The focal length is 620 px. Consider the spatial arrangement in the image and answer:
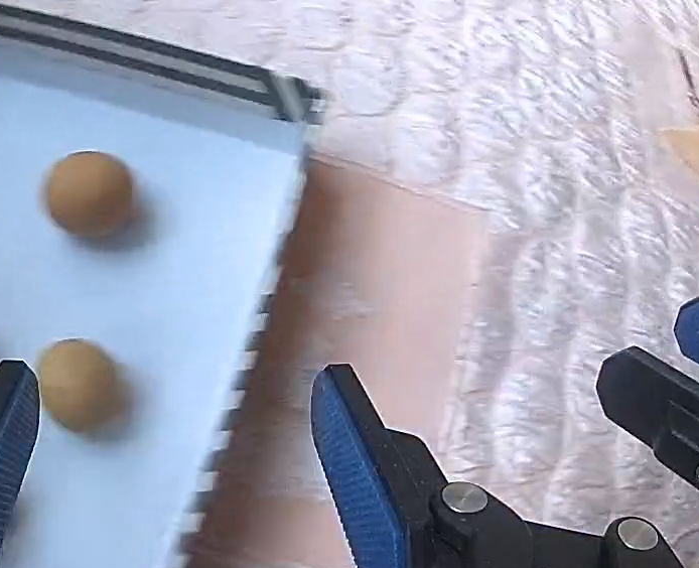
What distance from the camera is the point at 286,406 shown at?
7.18 inches

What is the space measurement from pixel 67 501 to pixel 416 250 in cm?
13.8

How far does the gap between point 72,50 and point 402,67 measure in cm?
13.4

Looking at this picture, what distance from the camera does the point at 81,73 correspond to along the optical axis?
0.627 feet

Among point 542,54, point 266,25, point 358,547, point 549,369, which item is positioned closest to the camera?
point 358,547

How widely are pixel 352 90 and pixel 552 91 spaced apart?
0.336ft

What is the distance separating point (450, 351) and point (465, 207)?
0.056 meters

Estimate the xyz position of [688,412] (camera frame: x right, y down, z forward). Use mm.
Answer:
(77, 29, 121)

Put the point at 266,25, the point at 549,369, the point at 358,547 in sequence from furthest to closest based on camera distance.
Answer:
the point at 266,25 > the point at 549,369 > the point at 358,547

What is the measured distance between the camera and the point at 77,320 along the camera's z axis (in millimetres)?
171

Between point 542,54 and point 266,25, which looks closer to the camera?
point 266,25

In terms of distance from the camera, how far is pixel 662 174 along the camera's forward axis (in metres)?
0.275

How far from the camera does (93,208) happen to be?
6.53 inches

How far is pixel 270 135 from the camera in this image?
0.208 metres

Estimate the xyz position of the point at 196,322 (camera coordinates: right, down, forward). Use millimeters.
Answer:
(-45, 12, 182)

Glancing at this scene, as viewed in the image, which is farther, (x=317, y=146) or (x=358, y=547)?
(x=317, y=146)

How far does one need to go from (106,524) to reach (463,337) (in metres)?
0.126

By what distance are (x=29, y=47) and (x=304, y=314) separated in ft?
0.432

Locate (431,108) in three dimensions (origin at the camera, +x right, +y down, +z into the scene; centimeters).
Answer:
(3.6, -7.0, 24.5)

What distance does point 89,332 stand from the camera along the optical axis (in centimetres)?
17.1

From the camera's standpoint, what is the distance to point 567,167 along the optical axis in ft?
0.832

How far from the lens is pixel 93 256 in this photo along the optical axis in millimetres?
180
